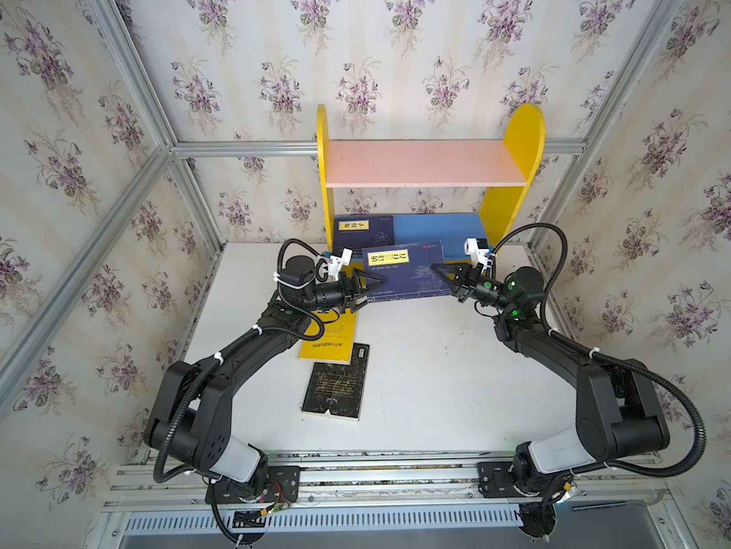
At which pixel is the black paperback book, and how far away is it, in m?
(334, 389), 0.866 m
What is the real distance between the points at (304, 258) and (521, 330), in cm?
44.9
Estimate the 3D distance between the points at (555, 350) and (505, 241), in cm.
28.4
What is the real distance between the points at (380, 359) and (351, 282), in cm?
33.7
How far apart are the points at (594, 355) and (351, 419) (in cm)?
55.2
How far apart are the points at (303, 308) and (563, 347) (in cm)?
47.0
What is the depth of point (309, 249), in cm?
76.3
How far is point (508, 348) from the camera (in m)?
0.689
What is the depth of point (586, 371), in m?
0.469
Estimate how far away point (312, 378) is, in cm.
88.9
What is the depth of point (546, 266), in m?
1.243
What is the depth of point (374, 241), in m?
1.012
